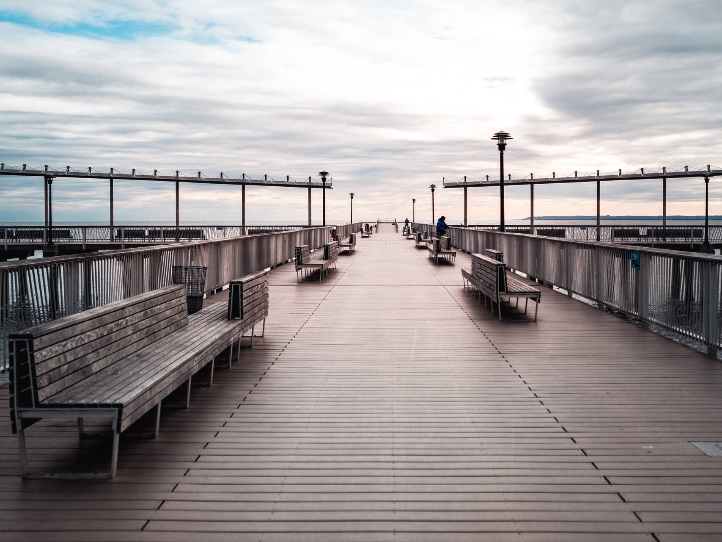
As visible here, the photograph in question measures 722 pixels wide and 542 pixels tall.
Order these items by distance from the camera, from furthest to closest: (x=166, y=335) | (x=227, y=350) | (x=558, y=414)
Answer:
(x=227, y=350), (x=166, y=335), (x=558, y=414)

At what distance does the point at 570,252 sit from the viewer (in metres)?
11.8

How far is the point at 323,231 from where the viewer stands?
3012 centimetres

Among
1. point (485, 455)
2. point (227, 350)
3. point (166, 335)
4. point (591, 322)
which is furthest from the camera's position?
point (591, 322)

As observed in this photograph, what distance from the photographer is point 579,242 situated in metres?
11.0

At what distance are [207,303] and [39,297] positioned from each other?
487cm

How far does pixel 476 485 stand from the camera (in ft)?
11.4

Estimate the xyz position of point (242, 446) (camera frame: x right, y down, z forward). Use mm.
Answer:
(-833, 1242, 4144)

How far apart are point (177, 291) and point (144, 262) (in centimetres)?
336

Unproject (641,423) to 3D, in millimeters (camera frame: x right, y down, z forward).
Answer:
(2178, 1186, 4523)

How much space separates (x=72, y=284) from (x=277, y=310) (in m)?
4.11

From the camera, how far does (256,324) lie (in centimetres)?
814

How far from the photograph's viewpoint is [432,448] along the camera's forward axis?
406cm

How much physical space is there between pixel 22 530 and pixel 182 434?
141cm

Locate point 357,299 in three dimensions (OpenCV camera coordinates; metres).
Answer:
(-0.07, 0.57, 11.70)

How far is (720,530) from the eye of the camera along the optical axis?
9.73 ft

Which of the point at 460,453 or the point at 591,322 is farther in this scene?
the point at 591,322

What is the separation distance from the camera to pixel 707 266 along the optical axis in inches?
267

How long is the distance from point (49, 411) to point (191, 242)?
7.77 meters

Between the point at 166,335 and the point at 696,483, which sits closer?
the point at 696,483

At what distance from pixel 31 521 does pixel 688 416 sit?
15.2ft

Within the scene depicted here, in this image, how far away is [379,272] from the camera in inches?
695

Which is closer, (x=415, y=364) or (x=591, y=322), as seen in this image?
(x=415, y=364)
